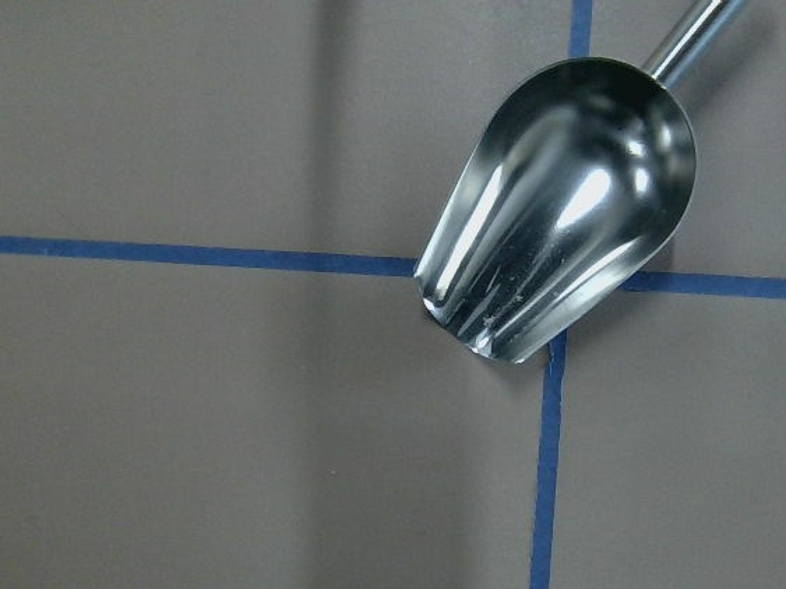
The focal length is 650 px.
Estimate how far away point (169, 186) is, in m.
0.36
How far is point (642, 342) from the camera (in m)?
0.33
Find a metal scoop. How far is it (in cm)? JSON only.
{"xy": [575, 184], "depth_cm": 30.5}
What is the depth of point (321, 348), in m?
0.35
